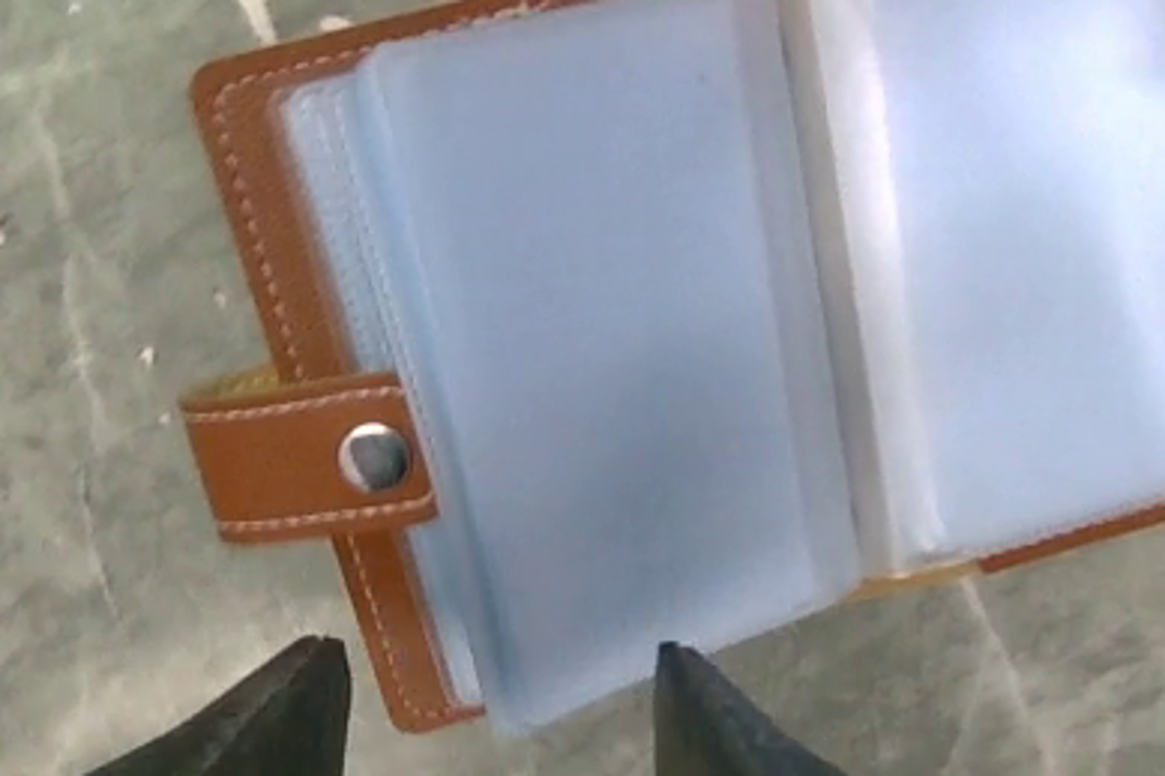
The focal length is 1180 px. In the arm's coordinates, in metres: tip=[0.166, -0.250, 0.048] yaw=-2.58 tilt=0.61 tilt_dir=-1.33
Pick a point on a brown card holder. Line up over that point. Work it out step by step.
Brown card holder: pixel (271, 432)
Going straight down, the gripper lands at: (519, 606)
Gap right in the picture ~ -0.035 m
Gap up in the picture ~ 0.028 m
Picture right, in the arm's axes = (cos(yaw), sin(yaw)) = (cos(-2.58), sin(-2.58)) = (-0.846, -0.533)
Picture up, in the arm's axes = (-sin(yaw), cos(yaw)) = (0.533, -0.846)
Move = gap right * picture right + gap up * picture up = -0.035 * (-0.846, -0.533) + 0.028 * (0.533, -0.846) = (0.045, -0.005) m
Target = tip + move = (0.166, -0.250) + (0.045, -0.005) = (0.211, -0.255) m
Distance to move = sqrt(0.045**2 + (-0.005)**2) = 0.045 m
Lined up before the move (within 0.02 m)? 0.045 >= 0.02, so no
